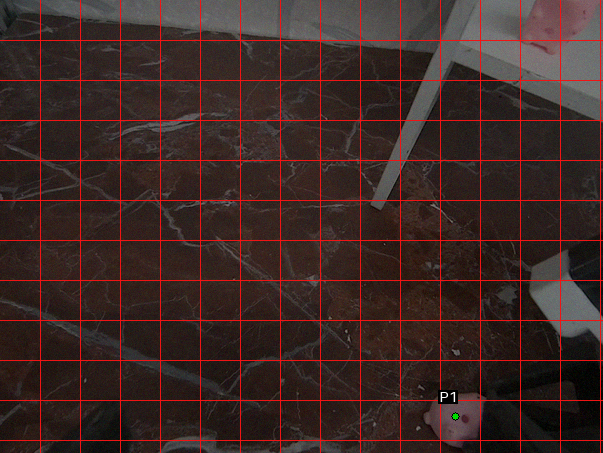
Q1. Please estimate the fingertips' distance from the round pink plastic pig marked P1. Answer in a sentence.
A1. From the fingertips, the distance to the round pink plastic pig marked P1 comes to 18.9 cm.

